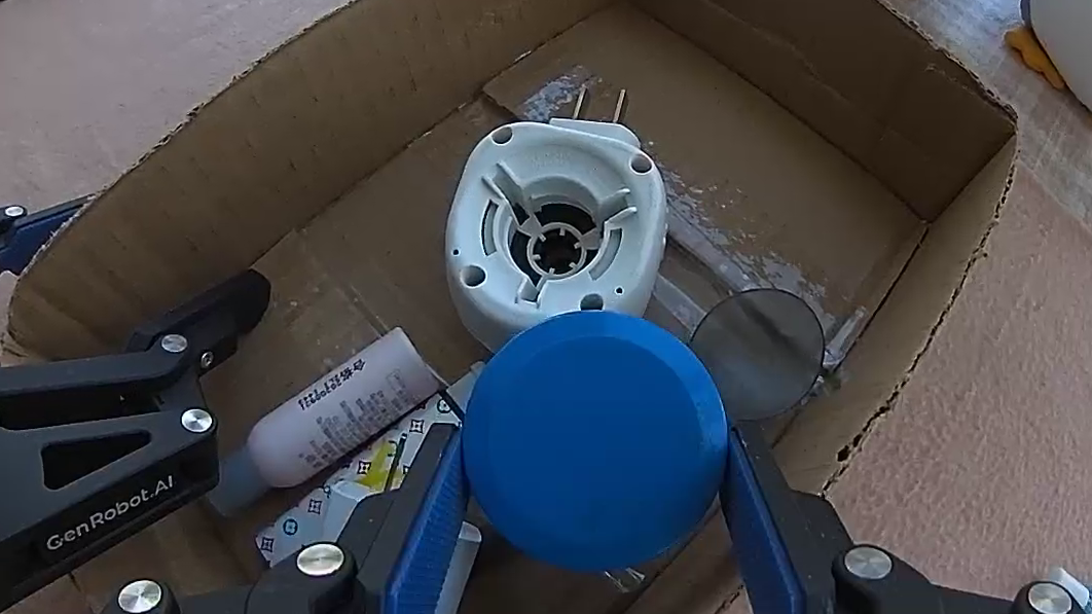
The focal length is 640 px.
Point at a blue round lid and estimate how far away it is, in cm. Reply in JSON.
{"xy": [591, 426], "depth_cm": 11.0}
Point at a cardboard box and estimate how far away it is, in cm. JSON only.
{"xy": [832, 157], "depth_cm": 21.9}
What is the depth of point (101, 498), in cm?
8.9
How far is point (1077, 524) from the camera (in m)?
0.166
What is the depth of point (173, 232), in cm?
15.5
